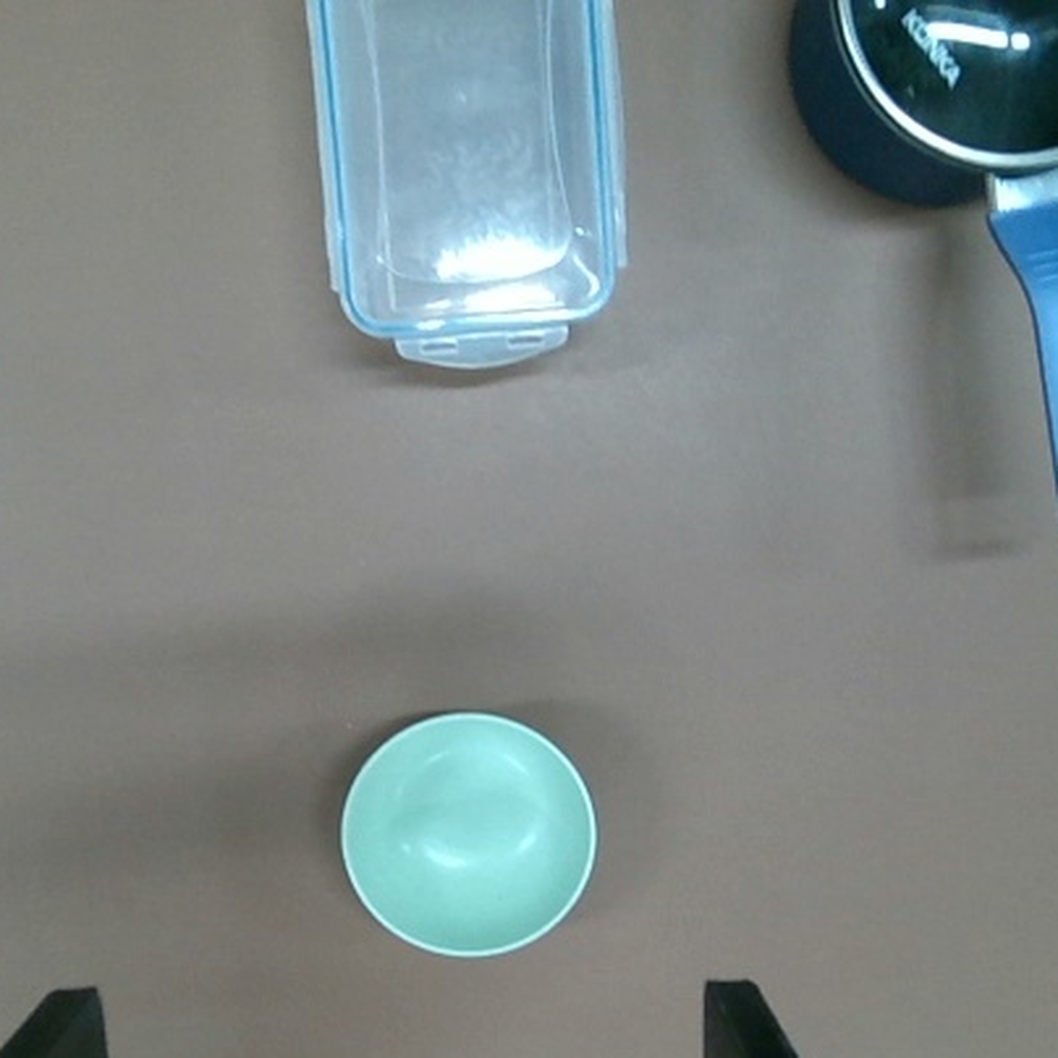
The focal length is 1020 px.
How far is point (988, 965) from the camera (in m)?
0.60
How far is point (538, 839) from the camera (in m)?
0.58
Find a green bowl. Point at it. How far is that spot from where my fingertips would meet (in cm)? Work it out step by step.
Where the fingertips would meet: at (406, 1001), depth ≈ 16.4 cm
Green bowl: at (472, 839), depth ≈ 58.5 cm
Forward = object depth - fingertip depth = 58.5 - 16.4 = 42.1 cm
Right of the fingertips ≈ 1.1 cm
Down from the fingertips ≈ 6.0 cm
Distance = √(forward² + right² + down²) = √(42.1² + 1.1² + 6.0²) = 42.5 cm
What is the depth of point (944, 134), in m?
0.47
